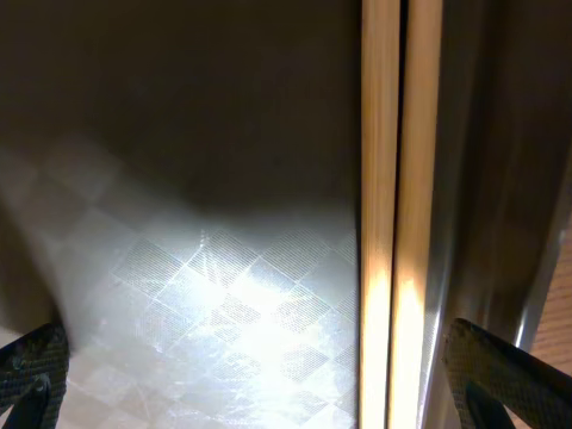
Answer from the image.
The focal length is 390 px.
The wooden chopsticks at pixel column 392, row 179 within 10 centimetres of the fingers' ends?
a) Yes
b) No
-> a)
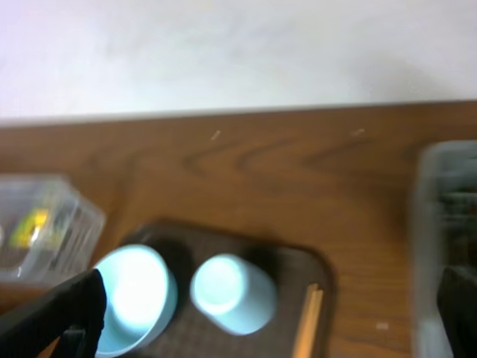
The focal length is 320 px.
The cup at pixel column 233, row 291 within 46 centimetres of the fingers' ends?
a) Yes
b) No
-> a)
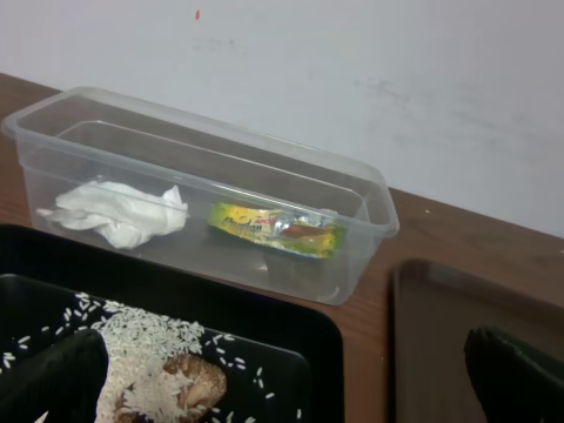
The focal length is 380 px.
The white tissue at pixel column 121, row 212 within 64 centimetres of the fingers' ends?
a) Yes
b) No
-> a)
